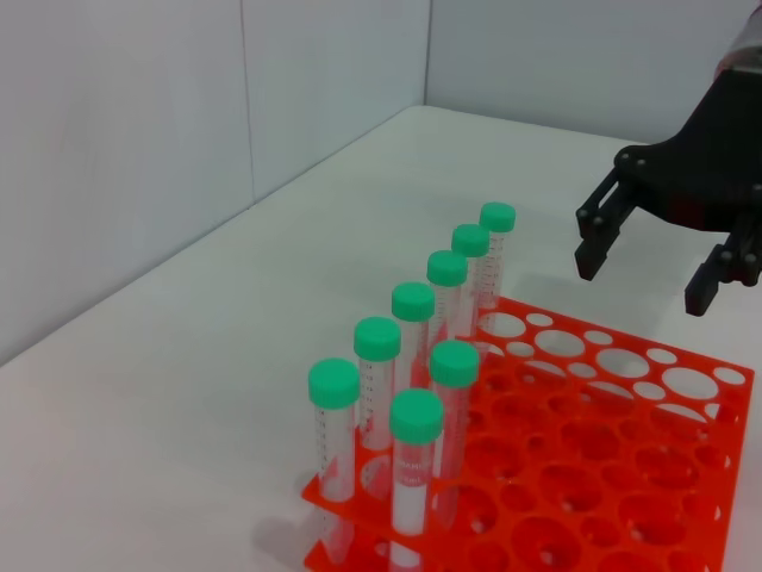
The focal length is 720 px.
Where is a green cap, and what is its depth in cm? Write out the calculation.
Location: (417, 408)
Opposite edges: (417, 389), (417, 443)
Apparent span = 443 − 389 = 54 px
Actual span ≈ 2.0 cm
Depth = focal length × actual span ÷ apparent span = 720 × 2.0 ÷ 54 = 26.7 cm
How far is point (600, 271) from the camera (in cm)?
59.3
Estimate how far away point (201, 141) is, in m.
0.585
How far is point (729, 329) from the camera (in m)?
0.526
